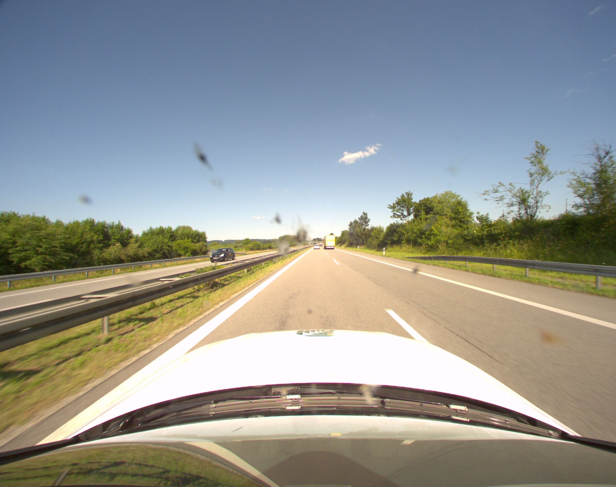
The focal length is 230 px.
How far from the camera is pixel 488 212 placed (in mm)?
17927

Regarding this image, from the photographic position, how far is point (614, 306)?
5.36 m

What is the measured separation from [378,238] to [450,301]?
4438 cm

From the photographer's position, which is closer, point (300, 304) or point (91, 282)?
point (300, 304)

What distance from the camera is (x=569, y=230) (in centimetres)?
1244

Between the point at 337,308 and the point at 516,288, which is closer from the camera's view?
the point at 337,308

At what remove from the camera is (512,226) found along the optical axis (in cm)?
1651

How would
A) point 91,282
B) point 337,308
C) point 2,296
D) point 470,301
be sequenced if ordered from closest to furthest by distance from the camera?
point 337,308
point 470,301
point 2,296
point 91,282

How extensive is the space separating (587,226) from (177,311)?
17.6 meters

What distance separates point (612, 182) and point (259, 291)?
1653 centimetres

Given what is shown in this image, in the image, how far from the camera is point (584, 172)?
11.4 m

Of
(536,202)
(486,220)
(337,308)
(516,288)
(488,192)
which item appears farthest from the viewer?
(486,220)

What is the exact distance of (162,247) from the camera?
36198mm

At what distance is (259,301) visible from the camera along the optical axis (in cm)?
629

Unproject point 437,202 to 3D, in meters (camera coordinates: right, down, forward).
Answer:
(30.38, -9.44, 55.89)

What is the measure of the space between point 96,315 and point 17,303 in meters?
8.11

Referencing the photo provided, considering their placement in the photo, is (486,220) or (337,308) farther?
(486,220)

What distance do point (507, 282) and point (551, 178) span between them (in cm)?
1036

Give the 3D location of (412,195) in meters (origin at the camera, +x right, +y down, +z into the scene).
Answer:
(14.66, -6.80, 33.74)

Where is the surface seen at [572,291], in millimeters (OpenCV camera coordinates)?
(7824, 1472, 6921)

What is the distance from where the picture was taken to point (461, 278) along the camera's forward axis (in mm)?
9623

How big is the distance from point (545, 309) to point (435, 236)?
21279 millimetres

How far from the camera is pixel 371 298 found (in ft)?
20.7
